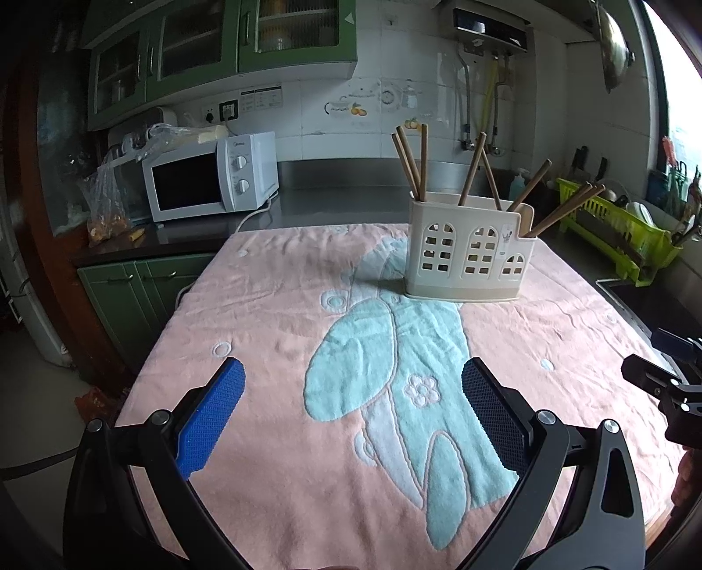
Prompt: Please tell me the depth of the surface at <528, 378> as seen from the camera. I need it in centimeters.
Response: 25.2

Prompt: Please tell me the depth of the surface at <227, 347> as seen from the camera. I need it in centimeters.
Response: 29.9

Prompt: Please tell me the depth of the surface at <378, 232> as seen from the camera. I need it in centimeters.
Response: 60.0

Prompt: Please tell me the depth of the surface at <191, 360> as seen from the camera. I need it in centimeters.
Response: 27.7

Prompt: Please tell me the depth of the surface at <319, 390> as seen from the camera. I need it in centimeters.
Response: 25.6

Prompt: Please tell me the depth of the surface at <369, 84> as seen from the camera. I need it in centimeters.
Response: 88.0

